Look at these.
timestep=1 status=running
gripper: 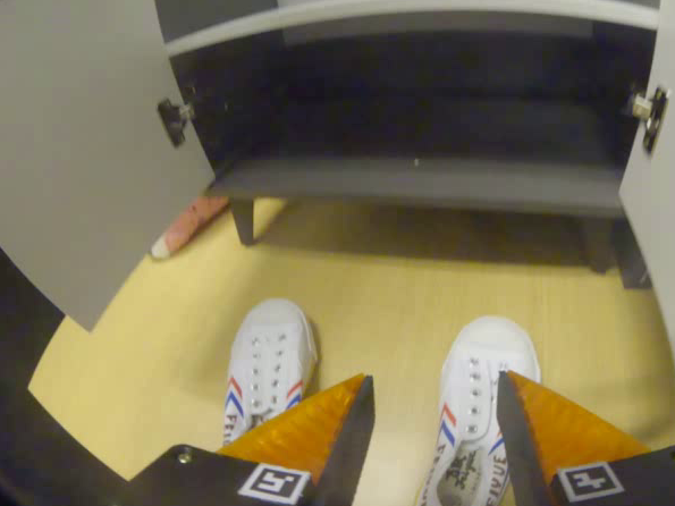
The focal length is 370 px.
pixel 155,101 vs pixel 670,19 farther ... Pixel 155,101.
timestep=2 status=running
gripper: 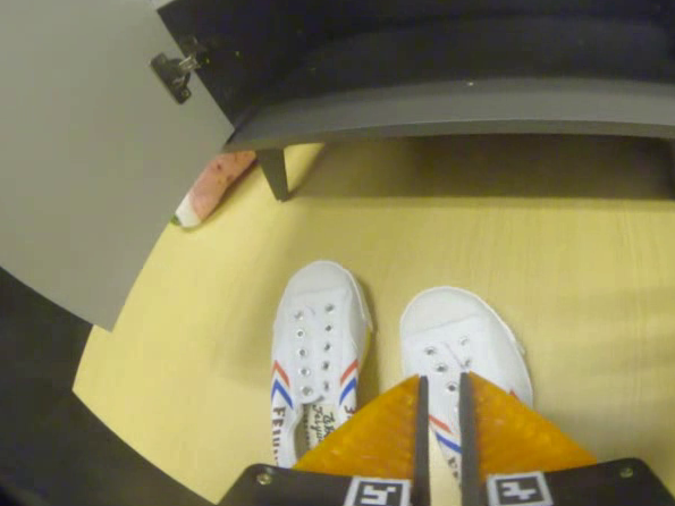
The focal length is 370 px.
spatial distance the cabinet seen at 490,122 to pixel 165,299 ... 0.452 meters.
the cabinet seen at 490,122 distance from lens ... 0.244 meters.
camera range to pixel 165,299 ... 0.462 meters.
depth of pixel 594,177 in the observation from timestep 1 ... 0.303 meters.
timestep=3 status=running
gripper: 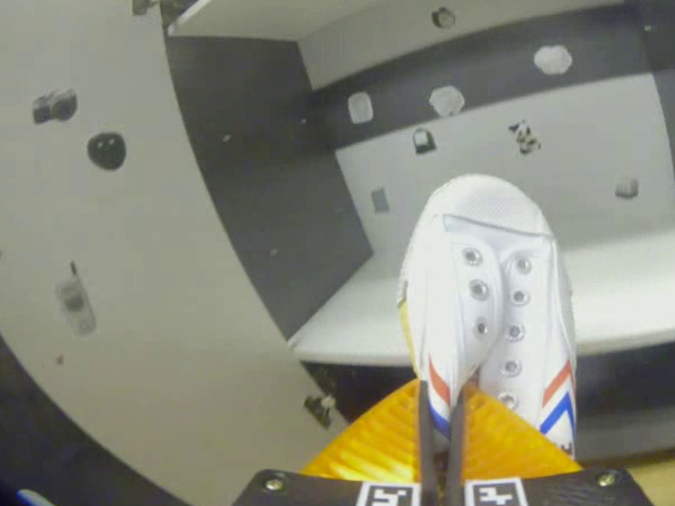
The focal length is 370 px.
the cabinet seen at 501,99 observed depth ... 0.380 meters.
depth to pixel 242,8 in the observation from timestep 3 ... 0.363 meters.
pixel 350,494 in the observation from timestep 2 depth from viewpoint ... 0.070 meters.
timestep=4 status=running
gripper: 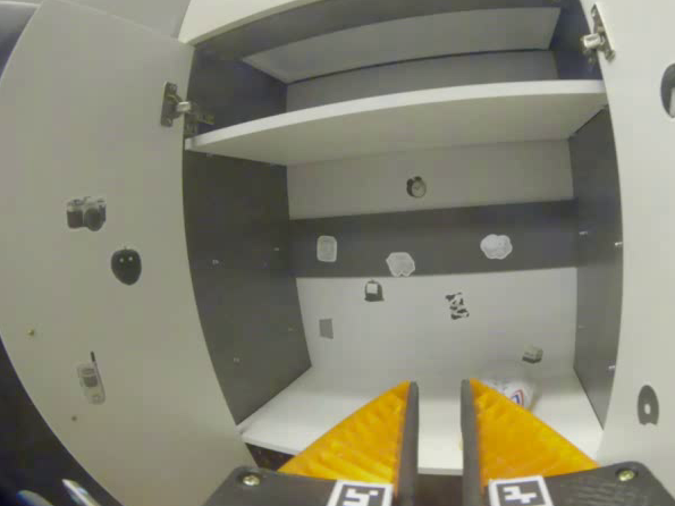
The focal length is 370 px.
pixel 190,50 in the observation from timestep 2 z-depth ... 0.298 meters.
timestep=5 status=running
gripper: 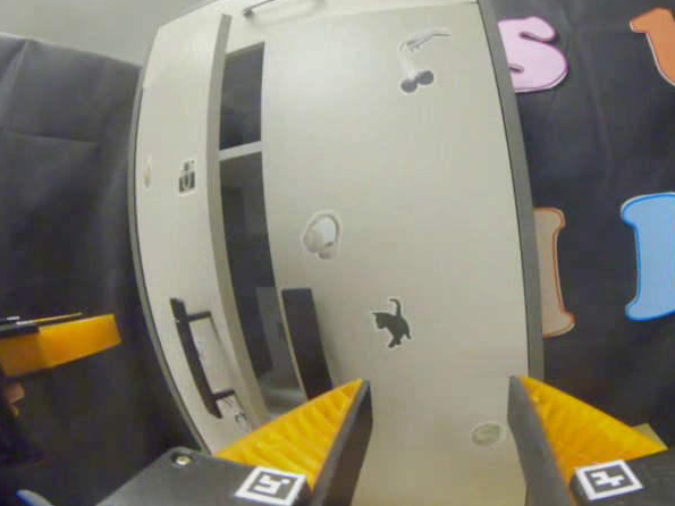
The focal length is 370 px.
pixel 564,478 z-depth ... 0.064 meters.
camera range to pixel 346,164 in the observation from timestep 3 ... 0.545 meters.
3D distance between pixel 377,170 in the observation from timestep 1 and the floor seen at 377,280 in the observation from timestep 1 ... 0.144 meters.
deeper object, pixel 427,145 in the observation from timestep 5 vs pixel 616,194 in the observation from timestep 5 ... Pixel 616,194 in the observation from timestep 5.
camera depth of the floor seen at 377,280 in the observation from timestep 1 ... 0.430 meters.
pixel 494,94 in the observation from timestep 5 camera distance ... 0.296 meters.
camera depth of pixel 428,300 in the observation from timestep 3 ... 0.137 meters.
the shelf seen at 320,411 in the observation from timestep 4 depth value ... 0.555 meters.
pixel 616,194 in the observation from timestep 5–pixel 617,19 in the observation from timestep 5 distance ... 0.557 meters.
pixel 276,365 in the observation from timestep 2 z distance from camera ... 0.283 meters.
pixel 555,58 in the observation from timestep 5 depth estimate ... 0.626 meters.
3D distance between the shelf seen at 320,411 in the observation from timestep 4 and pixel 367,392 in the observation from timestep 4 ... 0.097 meters.
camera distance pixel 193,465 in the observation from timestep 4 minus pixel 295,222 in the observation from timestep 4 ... -0.298 meters.
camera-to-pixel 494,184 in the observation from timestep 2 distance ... 0.356 meters.
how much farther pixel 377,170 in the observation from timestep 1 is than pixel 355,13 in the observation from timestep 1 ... 0.163 meters.
